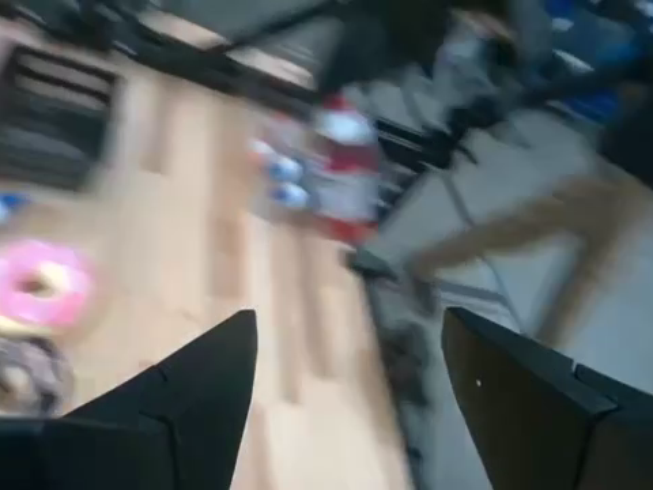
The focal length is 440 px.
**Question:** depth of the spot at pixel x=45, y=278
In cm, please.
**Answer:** That's 33.1cm.

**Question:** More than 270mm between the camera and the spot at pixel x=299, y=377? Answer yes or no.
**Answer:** yes

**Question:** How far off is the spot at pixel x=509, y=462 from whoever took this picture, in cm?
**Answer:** The spot at pixel x=509, y=462 sits about 7.9cm away.

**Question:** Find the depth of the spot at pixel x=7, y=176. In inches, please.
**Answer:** Somewhere near 15.2in.

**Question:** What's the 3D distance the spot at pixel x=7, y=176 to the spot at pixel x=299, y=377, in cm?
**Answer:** roughly 32.1cm

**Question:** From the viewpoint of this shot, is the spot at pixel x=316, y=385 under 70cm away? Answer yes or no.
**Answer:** yes

